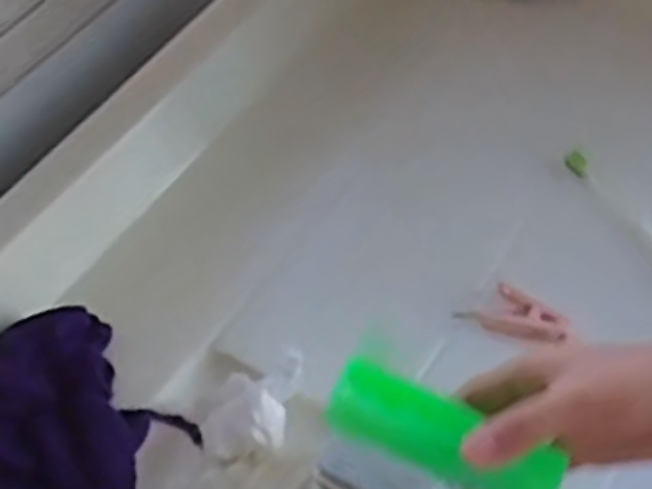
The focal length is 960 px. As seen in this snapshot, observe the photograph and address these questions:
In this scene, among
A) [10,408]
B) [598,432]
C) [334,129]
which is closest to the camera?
[598,432]

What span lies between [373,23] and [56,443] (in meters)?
0.453

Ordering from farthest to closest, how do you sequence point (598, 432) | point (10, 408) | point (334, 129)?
point (334, 129) > point (10, 408) > point (598, 432)

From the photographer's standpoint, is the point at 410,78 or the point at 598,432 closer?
the point at 598,432

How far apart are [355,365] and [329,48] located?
1.520 ft

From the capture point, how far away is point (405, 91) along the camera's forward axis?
853 mm

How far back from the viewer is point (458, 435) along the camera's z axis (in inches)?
15.82

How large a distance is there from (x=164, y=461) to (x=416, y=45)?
17.32 inches

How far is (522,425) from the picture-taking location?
1.301 ft

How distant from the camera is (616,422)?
39.2cm

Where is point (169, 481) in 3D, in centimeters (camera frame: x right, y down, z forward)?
(-9.6, 14.5, 58.7)

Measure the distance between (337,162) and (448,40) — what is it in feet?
0.493

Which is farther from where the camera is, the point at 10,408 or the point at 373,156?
the point at 373,156

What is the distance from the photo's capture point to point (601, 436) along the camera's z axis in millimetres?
397

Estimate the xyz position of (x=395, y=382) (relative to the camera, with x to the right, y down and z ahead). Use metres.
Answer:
(0.030, 0.059, 0.406)

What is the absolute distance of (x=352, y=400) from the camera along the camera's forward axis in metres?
0.417

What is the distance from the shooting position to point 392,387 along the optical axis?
406 millimetres

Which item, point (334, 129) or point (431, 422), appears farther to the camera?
point (334, 129)

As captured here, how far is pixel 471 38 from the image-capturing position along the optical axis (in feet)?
2.774

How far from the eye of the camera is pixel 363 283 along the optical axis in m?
0.831

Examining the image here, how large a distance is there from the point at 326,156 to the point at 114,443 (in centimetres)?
33.1

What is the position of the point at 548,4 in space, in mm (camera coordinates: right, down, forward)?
(192, -207, 821)

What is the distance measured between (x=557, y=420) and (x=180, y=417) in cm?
30.2
